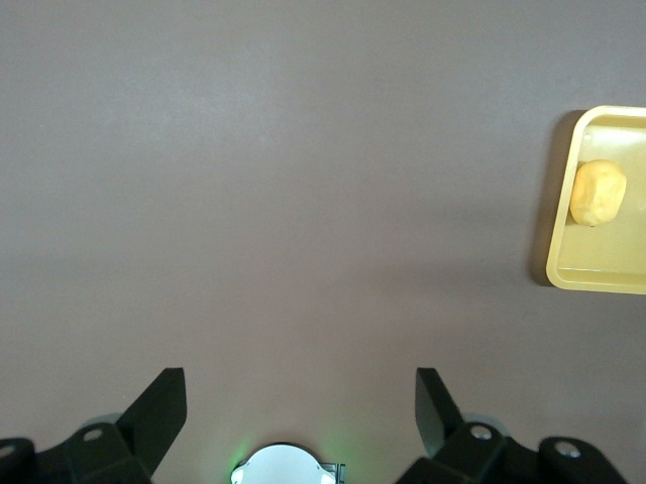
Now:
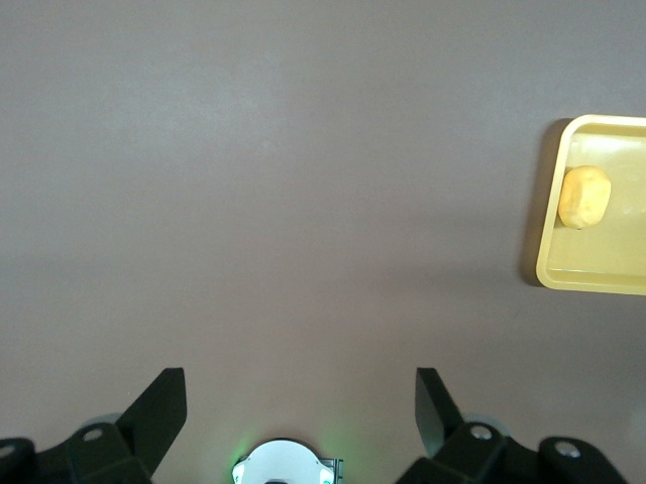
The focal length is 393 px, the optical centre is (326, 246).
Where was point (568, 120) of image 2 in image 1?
[581, 112]
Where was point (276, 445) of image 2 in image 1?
[275, 449]
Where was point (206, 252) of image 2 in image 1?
[202, 252]
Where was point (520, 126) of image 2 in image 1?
[530, 118]
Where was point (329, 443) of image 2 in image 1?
[330, 446]
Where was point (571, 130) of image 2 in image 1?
[585, 122]
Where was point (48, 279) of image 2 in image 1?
[39, 280]
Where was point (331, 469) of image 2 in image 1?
[333, 474]
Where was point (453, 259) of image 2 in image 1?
[459, 258]
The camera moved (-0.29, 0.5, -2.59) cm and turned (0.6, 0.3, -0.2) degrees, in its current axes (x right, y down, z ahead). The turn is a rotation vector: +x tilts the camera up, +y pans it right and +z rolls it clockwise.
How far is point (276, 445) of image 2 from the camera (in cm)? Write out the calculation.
Match in image 1: (275, 449)
Lens distortion: small
Corrected for the turn = (275, 449) rotated by (-0.6, -0.3, 0.2) degrees = (272, 454)
Disparity in y = 454 - 445 = 9 px, too small to triangulate
Estimated depth ≈ 70.9 cm
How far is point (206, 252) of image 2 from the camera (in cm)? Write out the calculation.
Match in image 1: (202, 252)
Lens distortion: small
Corrected for the turn = (202, 252) rotated by (-0.6, -0.3, 0.2) degrees = (200, 256)
Disparity in x = 200 - 206 = -6 px, too small to triangulate
Estimated depth ≈ 64.7 cm
